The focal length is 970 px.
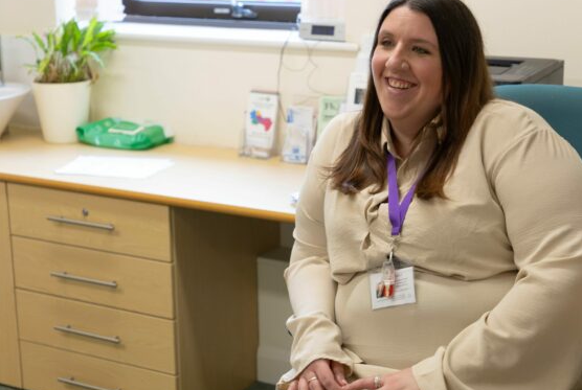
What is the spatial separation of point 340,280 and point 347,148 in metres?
0.27

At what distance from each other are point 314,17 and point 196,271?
0.84 m

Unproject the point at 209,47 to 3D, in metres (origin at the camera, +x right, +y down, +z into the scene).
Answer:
(-0.26, -0.47, 3.10)

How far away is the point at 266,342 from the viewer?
310 cm

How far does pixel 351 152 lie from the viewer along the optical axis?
1943 millimetres

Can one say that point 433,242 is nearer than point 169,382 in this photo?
Yes

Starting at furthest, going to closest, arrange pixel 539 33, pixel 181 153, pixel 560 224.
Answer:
1. pixel 181 153
2. pixel 539 33
3. pixel 560 224

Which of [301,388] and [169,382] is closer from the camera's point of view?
[301,388]

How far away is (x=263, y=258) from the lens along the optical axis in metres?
3.02

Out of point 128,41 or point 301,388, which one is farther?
point 128,41

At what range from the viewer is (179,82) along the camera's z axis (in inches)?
125

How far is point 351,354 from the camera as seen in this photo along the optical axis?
6.05 feet

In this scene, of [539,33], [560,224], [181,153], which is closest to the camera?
[560,224]

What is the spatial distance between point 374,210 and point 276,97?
121cm

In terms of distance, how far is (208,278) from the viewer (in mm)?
2804

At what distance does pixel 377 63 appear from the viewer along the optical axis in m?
1.86

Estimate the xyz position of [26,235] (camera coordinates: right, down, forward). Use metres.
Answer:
(-0.78, 0.12, 2.84)

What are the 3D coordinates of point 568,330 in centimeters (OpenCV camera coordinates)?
(47, 23, 164)

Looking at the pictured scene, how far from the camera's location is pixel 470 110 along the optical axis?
1.79 meters

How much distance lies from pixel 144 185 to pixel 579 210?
137cm

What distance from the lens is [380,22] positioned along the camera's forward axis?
73.3 inches

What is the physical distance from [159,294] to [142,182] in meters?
0.32

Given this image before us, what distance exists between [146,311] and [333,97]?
83 cm
